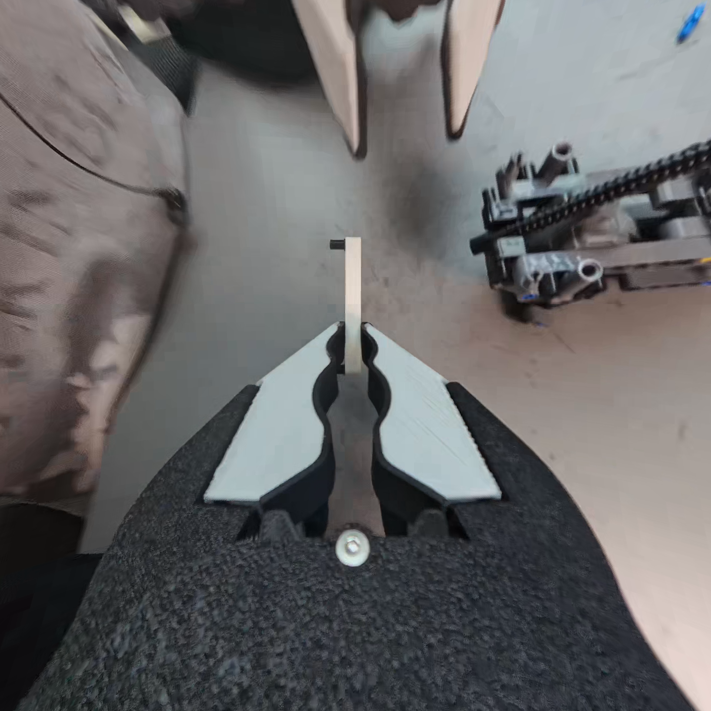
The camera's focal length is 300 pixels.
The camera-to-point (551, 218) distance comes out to 109 mm.
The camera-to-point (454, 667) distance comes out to 40 mm.
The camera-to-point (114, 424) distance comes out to 206 mm.
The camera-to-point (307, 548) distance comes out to 51 mm.
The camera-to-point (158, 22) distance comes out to 271 mm.
